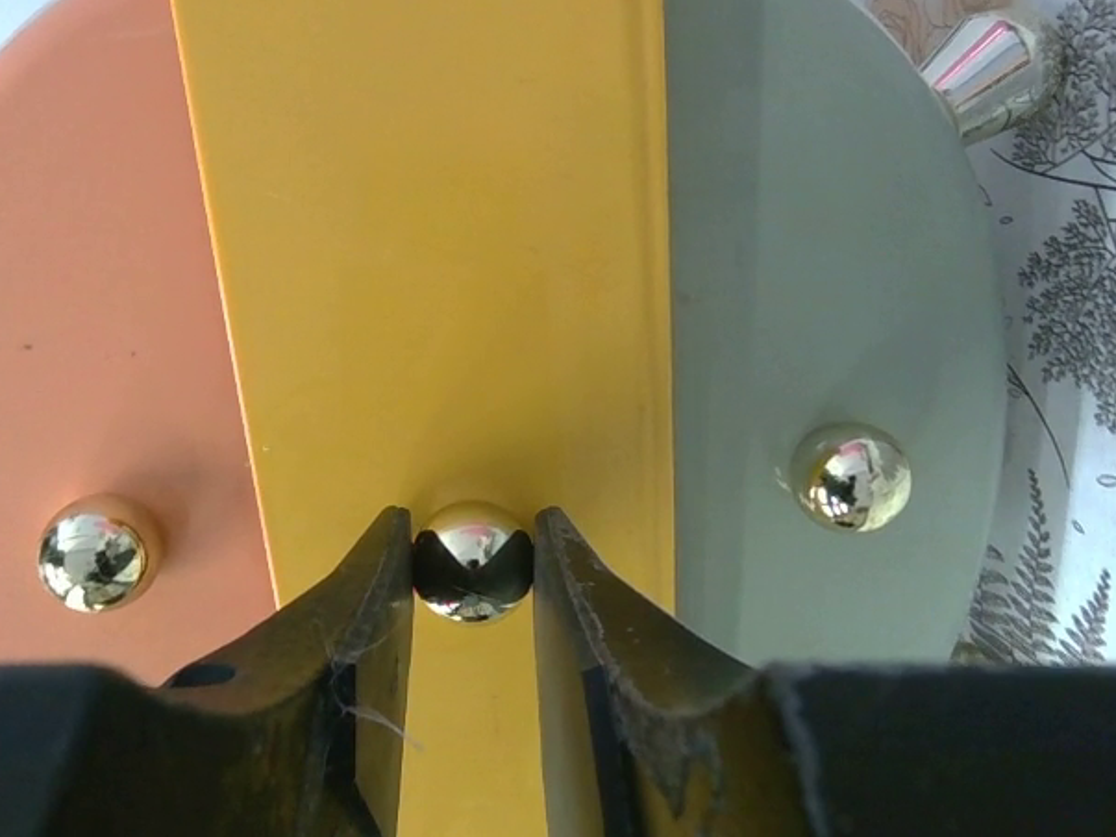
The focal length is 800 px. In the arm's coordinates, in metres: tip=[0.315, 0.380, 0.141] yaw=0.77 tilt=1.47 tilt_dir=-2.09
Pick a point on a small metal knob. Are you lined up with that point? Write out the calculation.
Small metal knob: pixel (850, 474)
Going straight down, the gripper lands at: (475, 522)
Error right in the image ≈ -0.003 m
Error up in the image ≈ -0.006 m (as if seen from straight overhead; perspective puts the point's pixel above the landing spot)
Image right, in the arm's axes = (cos(yaw), sin(yaw)) = (cos(0.77), sin(0.77)) = (0.718, 0.696)
Image up, in the arm's axes = (-sin(yaw), cos(yaw)) = (-0.696, 0.718)
Move = error right × image right + error up × image up = -0.003 × (0.718, 0.696) + (-0.006) × (-0.696, 0.718) = (0.002, -0.006) m
Goal = tip + move = (0.315, 0.380) + (0.002, -0.006) = (0.317, 0.374) m
Distance to move = √(0.002² + (-0.006)²) = 0.006 m
Lined up (within 0.02 m)? 0.006 < 0.02, so yes
